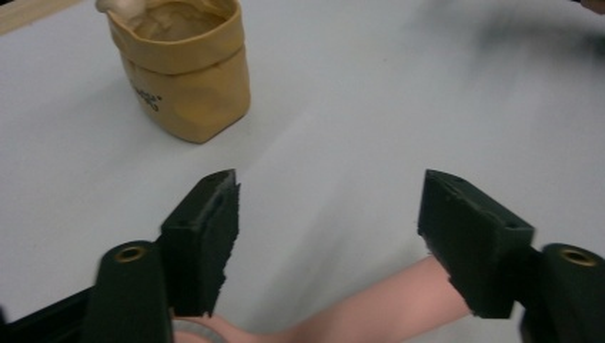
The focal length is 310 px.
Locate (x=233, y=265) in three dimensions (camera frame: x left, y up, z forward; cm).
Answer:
(3.8, -5.2, 17.1)

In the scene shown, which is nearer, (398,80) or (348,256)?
(348,256)

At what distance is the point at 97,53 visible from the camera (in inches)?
10.46

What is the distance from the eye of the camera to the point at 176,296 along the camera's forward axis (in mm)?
69

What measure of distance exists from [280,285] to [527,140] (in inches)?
8.66

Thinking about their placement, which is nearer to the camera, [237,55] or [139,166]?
[237,55]

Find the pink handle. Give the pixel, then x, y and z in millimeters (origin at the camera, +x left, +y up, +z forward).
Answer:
[371, 306], at (-31, -60, 136)

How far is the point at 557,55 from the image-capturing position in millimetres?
313

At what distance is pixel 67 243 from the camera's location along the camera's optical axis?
0.562ft

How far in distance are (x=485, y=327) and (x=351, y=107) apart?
16.9 cm

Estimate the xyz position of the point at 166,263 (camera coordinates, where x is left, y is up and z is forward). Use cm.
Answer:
(3.0, -2.0, 6.8)

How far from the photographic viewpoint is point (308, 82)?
26.3cm

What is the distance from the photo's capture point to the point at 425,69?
11.20 inches

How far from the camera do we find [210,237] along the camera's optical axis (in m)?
0.073

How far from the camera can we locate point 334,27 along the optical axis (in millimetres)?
312

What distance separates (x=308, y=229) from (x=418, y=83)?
6.78 inches

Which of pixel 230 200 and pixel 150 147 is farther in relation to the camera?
pixel 150 147

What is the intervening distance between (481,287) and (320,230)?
0.120m
